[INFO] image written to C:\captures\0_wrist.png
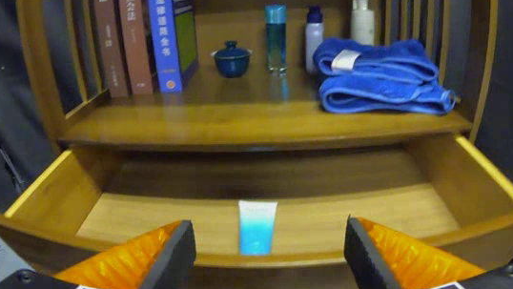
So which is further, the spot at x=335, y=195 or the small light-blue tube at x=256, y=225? The spot at x=335, y=195, it's more distant.
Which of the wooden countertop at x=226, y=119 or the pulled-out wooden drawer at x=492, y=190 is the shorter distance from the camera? The pulled-out wooden drawer is nearer.
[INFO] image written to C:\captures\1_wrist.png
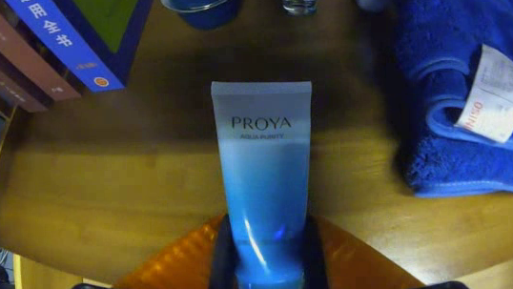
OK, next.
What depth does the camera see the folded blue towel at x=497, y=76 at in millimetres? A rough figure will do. Its depth is about 117 mm.
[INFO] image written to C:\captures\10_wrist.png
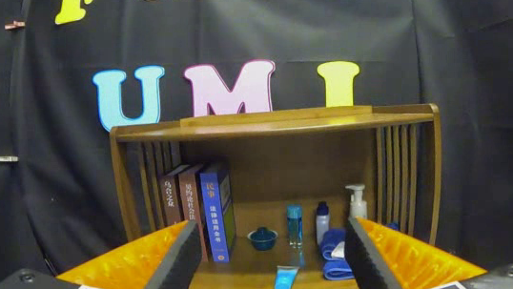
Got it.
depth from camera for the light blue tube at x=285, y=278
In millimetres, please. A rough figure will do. Its depth is about 604 mm.
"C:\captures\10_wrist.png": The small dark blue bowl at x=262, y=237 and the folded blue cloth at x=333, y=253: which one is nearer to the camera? Looks like the folded blue cloth.
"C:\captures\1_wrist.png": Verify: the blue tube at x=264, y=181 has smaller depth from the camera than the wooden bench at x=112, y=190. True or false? true
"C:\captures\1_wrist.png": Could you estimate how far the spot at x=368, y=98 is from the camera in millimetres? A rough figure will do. Looks like 212 mm.
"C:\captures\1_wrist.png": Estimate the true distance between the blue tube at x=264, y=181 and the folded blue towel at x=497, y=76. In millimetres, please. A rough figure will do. Best guess: 126 mm.
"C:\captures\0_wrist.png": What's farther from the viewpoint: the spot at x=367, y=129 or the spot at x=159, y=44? The spot at x=159, y=44 lies farther out.
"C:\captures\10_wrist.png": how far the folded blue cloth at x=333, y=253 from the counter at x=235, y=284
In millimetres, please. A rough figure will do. roughly 216 mm
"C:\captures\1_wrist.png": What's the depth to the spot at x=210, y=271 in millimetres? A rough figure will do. Approximately 99 mm.
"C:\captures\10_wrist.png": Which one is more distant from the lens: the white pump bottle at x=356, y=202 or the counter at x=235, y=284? Looks like the white pump bottle.
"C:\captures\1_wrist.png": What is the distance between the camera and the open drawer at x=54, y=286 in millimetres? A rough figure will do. Around 188 mm.
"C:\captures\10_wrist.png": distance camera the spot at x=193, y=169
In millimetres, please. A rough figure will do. Maybe 708 mm.
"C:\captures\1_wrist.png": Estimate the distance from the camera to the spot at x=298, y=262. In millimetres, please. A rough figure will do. Approximately 127 mm.
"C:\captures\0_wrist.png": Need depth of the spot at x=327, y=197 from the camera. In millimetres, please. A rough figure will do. The depth is 405 mm.
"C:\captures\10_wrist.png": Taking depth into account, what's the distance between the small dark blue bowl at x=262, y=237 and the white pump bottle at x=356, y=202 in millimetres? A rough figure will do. About 253 mm.
